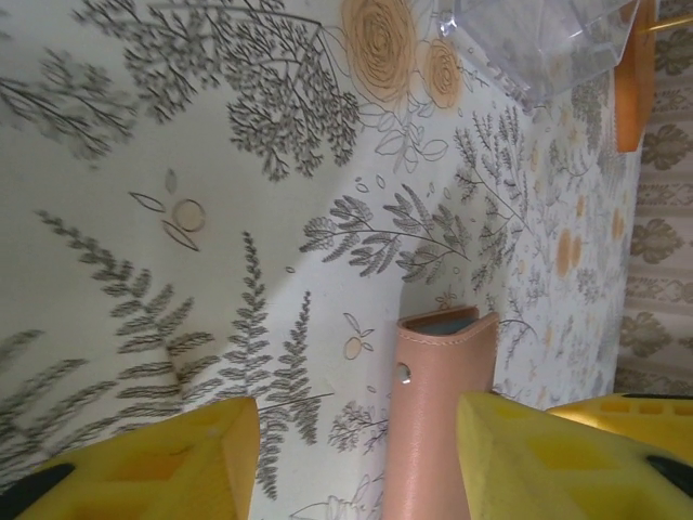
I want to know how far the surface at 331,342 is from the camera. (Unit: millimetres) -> 136 mm
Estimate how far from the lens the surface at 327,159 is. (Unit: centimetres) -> 12.7 cm
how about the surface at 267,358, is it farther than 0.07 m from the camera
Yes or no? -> Yes
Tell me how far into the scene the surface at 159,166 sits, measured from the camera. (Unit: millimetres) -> 89 mm
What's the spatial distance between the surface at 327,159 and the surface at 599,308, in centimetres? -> 45.0 cm
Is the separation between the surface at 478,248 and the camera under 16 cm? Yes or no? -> No
